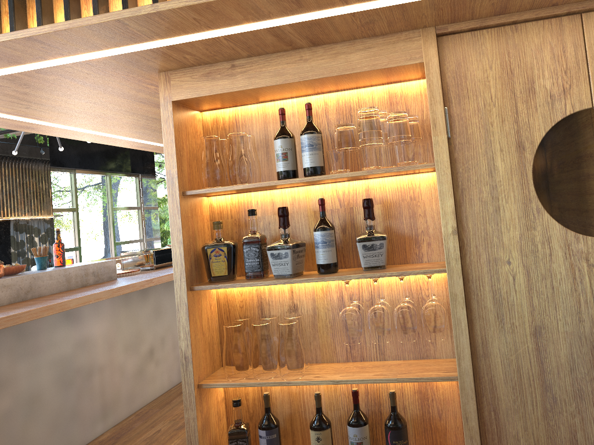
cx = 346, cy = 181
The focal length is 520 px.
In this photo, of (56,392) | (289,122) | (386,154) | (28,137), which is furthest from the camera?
(28,137)

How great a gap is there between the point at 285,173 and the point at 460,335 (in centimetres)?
89

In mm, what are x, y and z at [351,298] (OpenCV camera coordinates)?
(24, 483, 2119)

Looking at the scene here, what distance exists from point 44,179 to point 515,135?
8.28 m

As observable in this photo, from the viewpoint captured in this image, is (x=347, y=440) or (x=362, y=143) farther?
(x=347, y=440)

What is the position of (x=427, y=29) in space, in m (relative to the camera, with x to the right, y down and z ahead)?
(0.29, -0.55, 1.86)

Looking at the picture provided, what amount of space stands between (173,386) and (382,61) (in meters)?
3.85

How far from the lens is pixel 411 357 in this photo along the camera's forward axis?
2.06 meters

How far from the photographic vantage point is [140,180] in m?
11.2

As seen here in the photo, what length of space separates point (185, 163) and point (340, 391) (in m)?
1.13

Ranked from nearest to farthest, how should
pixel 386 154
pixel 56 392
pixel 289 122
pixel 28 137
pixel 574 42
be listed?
pixel 574 42, pixel 386 154, pixel 289 122, pixel 56 392, pixel 28 137

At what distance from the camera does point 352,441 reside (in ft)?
6.50

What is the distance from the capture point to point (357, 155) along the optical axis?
2136 millimetres

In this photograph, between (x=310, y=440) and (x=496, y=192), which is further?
(x=310, y=440)

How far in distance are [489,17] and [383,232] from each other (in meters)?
0.88

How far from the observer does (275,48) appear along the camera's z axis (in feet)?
6.32

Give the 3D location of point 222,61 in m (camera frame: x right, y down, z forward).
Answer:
(-0.48, -0.47, 2.02)

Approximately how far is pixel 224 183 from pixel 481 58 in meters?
1.09

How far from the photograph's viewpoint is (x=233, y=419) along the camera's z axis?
2.08 m

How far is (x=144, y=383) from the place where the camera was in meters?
4.15

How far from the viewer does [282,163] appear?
6.66 feet

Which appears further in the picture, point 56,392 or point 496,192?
point 56,392

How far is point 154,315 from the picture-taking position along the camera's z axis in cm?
438
